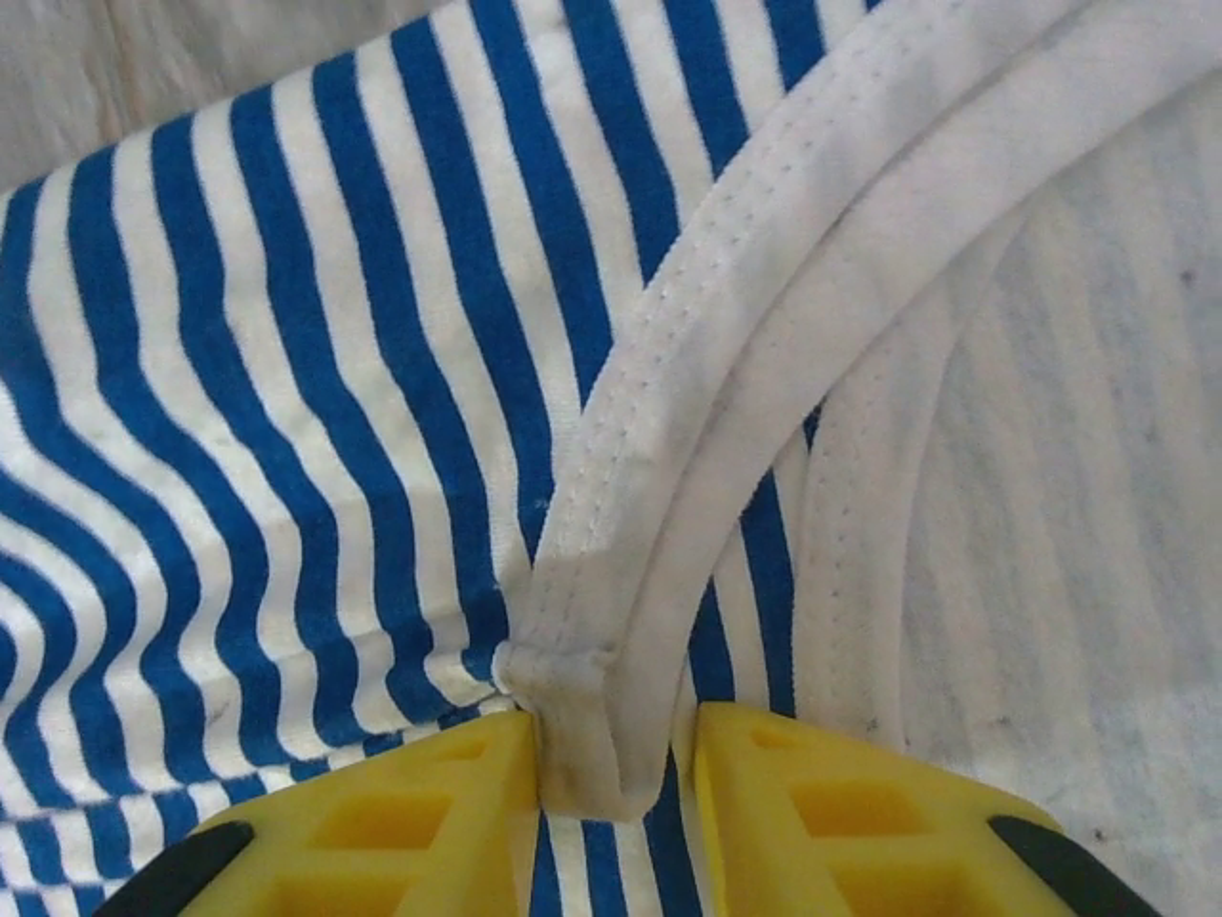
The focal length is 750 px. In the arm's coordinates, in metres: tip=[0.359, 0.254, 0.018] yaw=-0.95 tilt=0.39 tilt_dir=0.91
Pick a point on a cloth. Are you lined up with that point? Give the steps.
Cloth: pixel (417, 362)
Where the gripper would land: (621, 741)
Error right in the image ≈ -0.023 m
Error up in the image ≈ 0.048 m
Image right, in the arm's axes = (cos(yaw), sin(yaw)) = (cos(-0.95), sin(-0.95)) = (0.582, -0.813)
Image up, in the arm's axes = (-sin(yaw), cos(yaw)) = (0.813, 0.582)
Move = error right × image right + error up × image up = -0.023 × (0.582, -0.813) + 0.048 × (0.813, 0.582) = (0.026, 0.047) m
Goal = tip + move = (0.359, 0.254) + (0.026, 0.047) = (0.385, 0.301) m
Length of the move = √(0.026² + 0.047²) = 0.054 m
Lined up (within 0.02 m)? 0.054 ≥ 0.02, so no
